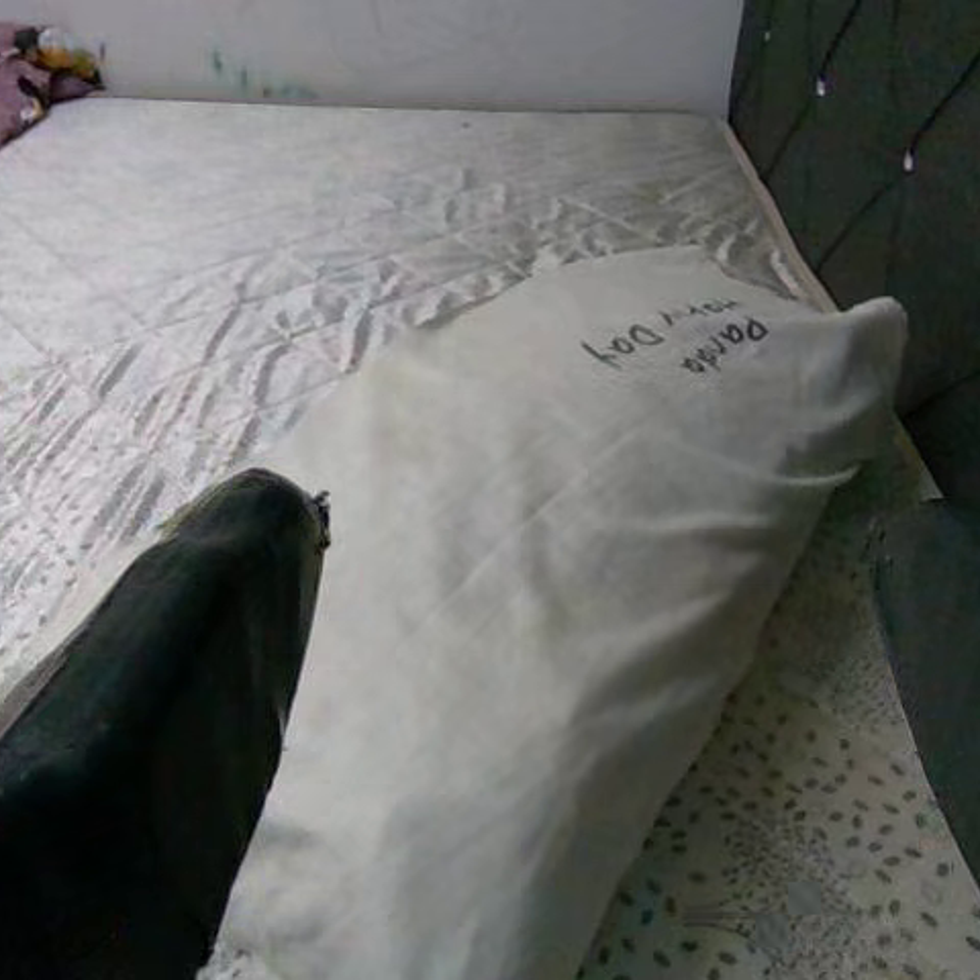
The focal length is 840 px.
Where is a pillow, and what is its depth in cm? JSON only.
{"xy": [582, 474], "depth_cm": 45.2}
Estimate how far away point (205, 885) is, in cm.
7.2
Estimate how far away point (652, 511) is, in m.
0.444
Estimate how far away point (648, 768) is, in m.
0.381
